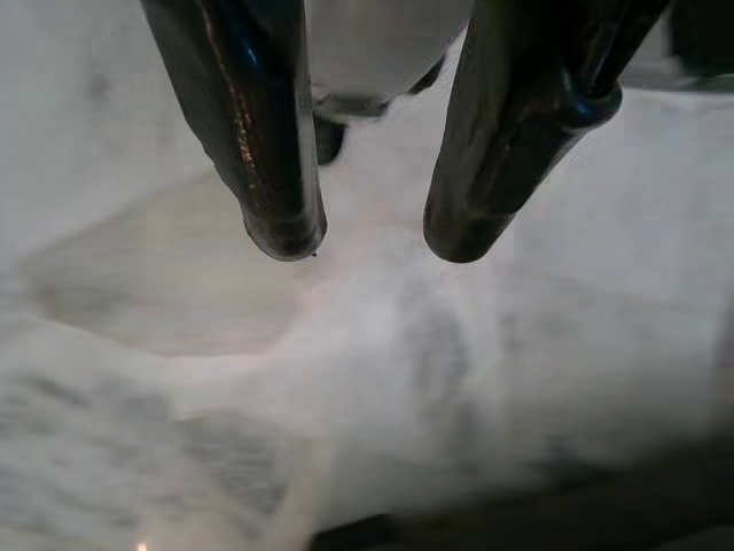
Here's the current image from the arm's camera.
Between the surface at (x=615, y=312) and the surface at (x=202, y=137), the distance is 31.2 inches.
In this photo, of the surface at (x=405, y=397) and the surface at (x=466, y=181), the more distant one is the surface at (x=405, y=397).
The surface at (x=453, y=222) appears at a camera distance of 3.4 inches.
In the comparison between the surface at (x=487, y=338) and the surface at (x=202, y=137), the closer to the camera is the surface at (x=202, y=137).
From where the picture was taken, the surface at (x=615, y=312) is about 28.7 inches away.
